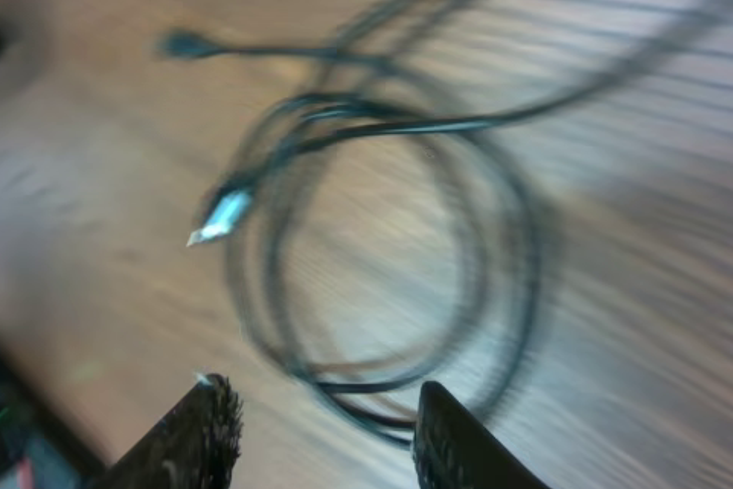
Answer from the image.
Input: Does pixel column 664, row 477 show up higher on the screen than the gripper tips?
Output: no
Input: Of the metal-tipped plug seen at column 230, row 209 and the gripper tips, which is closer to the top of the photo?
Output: the metal-tipped plug seen at column 230, row 209
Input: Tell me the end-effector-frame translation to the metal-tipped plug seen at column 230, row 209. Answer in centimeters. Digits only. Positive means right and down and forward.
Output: (-6.1, 4.3, 19.8)
